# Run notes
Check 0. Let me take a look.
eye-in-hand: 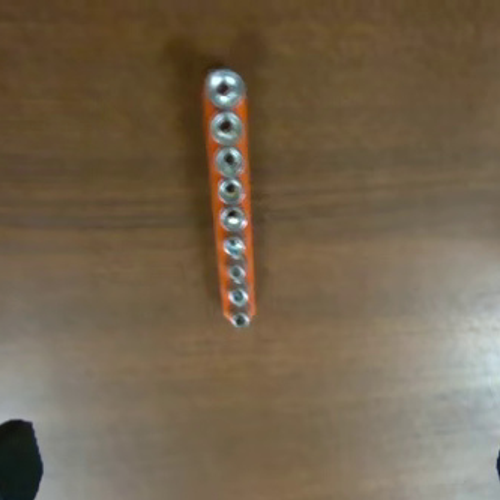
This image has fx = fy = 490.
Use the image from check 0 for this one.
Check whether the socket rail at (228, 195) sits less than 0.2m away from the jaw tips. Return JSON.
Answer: {"estimate": true}
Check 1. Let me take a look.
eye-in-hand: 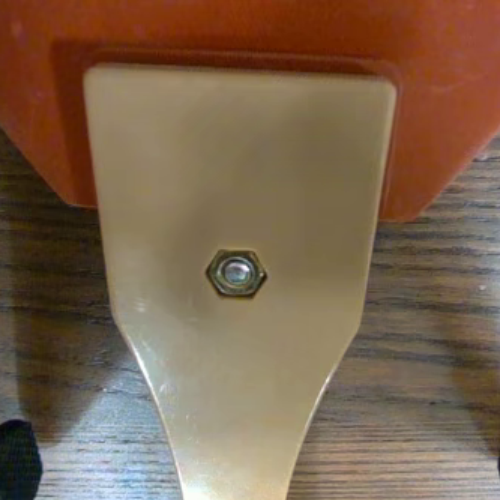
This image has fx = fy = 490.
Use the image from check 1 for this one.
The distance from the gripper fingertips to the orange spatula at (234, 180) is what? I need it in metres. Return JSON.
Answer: {"estimate_m": 0.059}
